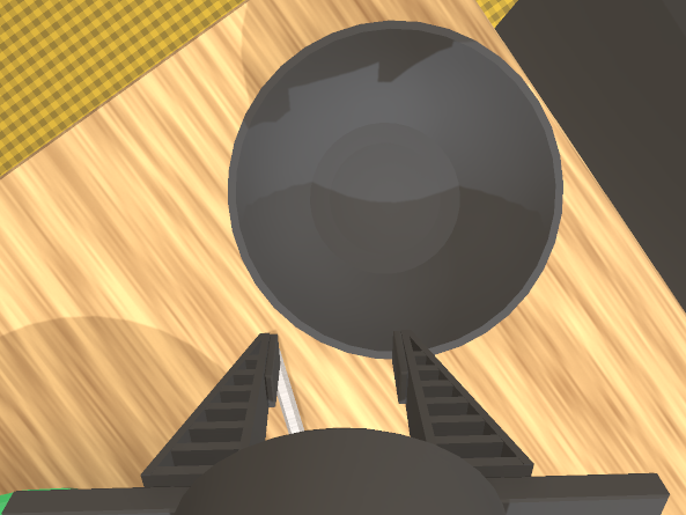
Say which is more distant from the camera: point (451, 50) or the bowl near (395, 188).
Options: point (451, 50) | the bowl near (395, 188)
the bowl near (395, 188)
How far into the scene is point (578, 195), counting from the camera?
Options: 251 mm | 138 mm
251 mm
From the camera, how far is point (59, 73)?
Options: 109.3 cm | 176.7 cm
109.3 cm
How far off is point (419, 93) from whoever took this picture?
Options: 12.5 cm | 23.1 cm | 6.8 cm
23.1 cm
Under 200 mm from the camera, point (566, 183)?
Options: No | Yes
No
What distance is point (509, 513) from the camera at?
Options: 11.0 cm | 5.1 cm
11.0 cm
